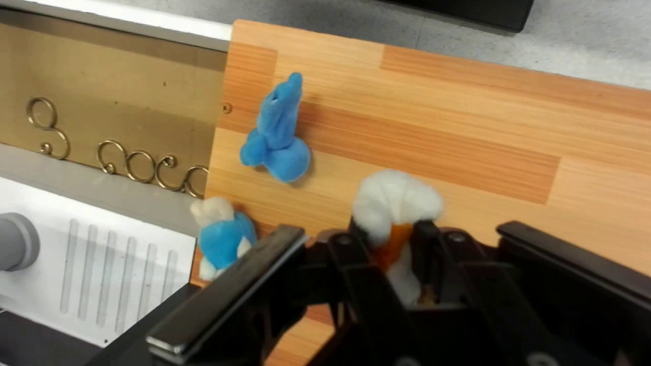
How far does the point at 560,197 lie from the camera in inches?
9.24

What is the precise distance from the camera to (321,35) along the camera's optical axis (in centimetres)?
25.5

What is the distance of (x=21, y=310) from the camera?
0.34 m

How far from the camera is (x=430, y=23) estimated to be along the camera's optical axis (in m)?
0.78

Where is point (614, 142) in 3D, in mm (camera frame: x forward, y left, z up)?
(224, -174, 25)

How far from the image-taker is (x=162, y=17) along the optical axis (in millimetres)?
297

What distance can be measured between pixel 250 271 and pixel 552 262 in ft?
0.30

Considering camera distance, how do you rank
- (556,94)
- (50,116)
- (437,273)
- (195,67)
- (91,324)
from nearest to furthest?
(437,273) → (556,94) → (91,324) → (195,67) → (50,116)

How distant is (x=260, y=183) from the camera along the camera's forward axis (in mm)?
278

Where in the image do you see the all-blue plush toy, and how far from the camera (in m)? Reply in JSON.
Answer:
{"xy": [279, 140], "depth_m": 0.237}

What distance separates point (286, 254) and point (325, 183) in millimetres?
150

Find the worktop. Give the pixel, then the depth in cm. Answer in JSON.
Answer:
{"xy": [498, 112], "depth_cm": 23.6}

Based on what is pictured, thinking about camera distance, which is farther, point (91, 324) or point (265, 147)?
point (91, 324)

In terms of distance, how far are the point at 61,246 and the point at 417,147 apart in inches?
12.19

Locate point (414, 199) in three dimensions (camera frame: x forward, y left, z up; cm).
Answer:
(15.4, -3.7, -0.6)

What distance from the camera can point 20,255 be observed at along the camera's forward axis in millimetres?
314

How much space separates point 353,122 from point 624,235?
18.3cm

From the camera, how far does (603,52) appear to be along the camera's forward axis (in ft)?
2.35

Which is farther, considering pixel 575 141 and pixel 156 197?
pixel 156 197
